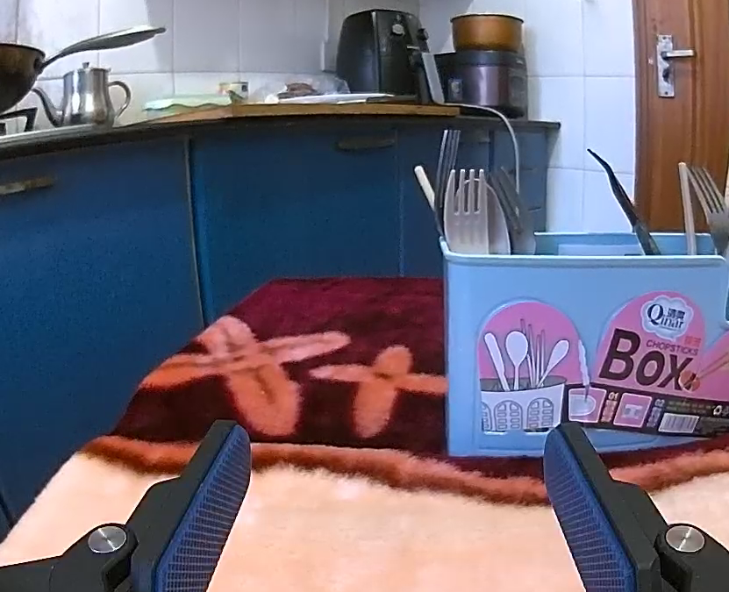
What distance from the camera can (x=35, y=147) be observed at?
54.0 centimetres

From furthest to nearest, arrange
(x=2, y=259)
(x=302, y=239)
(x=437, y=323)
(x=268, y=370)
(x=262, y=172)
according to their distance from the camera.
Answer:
(x=302, y=239) → (x=262, y=172) → (x=2, y=259) → (x=437, y=323) → (x=268, y=370)

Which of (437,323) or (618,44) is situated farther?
(618,44)

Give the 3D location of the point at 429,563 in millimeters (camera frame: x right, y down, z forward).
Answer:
(24, 106, 195)

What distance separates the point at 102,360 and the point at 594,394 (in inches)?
24.67

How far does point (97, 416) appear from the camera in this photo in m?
0.67

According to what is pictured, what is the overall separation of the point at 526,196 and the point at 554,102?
13.17 inches

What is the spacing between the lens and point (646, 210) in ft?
4.51

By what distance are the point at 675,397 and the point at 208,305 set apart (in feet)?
2.19

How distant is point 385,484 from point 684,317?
17.0cm

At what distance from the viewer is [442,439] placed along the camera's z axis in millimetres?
291

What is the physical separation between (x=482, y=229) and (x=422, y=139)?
2.840ft

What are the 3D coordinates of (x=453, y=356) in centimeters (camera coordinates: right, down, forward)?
(4.4, 3.0, 26.5)

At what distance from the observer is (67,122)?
93.7 cm

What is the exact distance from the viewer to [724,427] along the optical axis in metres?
0.26

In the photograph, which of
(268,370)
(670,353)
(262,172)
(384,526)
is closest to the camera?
(384,526)

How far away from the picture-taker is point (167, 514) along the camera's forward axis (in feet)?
0.27

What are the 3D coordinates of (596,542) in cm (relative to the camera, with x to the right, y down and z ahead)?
(3.9, 4.3, 8.0)

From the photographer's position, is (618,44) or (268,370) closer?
(268,370)

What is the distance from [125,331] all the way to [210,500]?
2.171 ft

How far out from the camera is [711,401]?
9.88 inches

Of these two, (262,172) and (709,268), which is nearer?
(709,268)

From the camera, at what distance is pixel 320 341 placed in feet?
1.39
